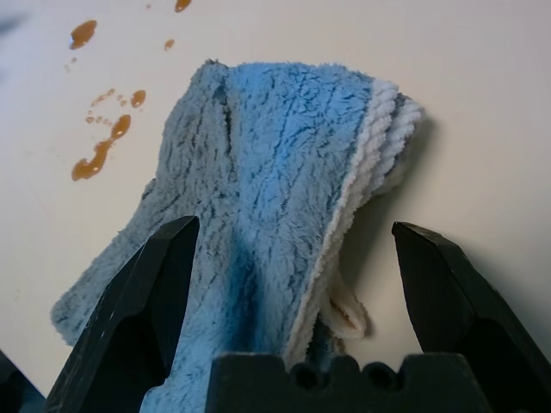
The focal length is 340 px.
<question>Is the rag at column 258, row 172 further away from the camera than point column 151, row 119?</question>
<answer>no</answer>
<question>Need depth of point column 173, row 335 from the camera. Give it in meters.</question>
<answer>Maybe 0.092 m.</answer>
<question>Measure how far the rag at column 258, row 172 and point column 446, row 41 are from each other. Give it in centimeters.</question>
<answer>Straight line: 9.7 cm.</answer>
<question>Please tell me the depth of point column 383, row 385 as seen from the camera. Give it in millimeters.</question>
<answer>59 mm.</answer>
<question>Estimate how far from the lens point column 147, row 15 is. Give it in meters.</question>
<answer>Maybe 0.259 m.</answer>
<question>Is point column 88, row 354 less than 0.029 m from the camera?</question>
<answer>no</answer>
